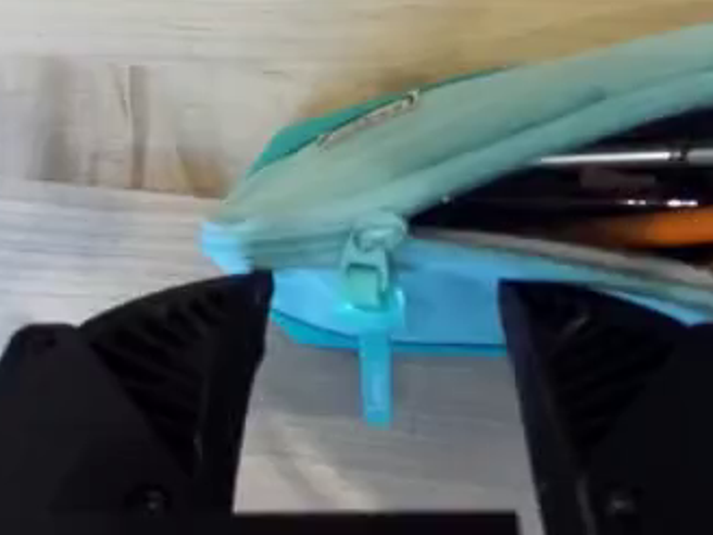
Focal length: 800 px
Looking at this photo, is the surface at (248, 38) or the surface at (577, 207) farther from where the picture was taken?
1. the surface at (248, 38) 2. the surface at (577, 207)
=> 1. the surface at (248, 38)
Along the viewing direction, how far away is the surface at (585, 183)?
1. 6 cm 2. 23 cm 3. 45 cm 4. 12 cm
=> 2. 23 cm
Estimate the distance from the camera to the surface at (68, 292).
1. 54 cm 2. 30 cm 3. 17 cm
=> 2. 30 cm
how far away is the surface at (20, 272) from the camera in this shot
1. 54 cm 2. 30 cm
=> 2. 30 cm
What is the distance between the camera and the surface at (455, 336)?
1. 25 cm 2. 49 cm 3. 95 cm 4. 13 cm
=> 1. 25 cm
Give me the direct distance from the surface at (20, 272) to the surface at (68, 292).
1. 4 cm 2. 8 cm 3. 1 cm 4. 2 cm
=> 4. 2 cm
